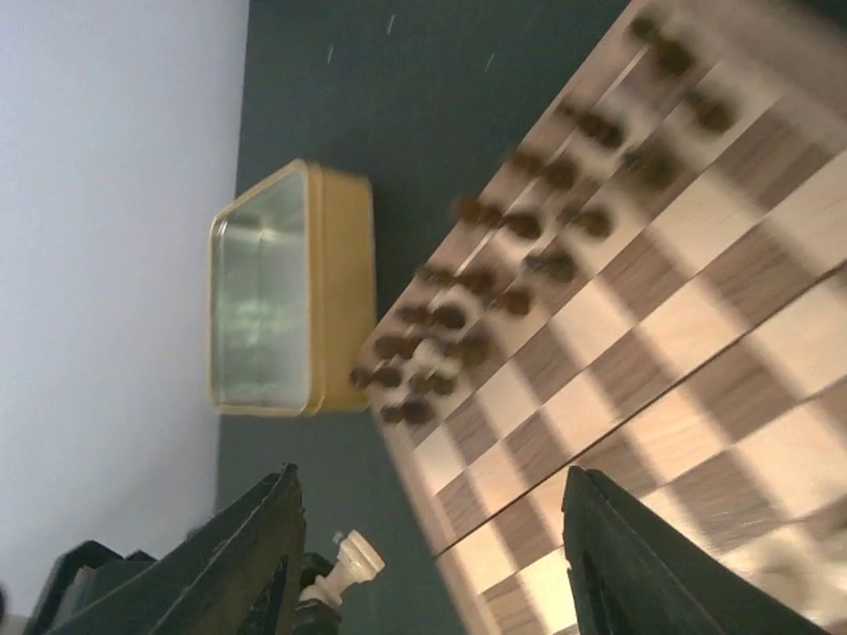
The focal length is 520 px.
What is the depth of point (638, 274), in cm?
22.0
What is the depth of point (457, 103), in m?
0.341
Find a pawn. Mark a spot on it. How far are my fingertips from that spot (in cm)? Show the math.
Where the fingertips would meet: at (433, 499), depth ≈ 9.6 cm
Pawn: at (387, 376), depth ≈ 32.4 cm
Forward = object depth - fingertip depth = 32.4 - 9.6 = 22.8 cm
Right of the fingertips ≈ -2.2 cm
Down from the fingertips ≈ 0.2 cm
Total distance = sqrt(forward^2 + right^2 + down^2) = sqrt(22.8^2 + (-2.2)^2 + 0.2^2) = 22.9 cm
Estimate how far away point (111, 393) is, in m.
0.595
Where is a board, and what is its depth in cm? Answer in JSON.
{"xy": [680, 371], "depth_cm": 20.5}
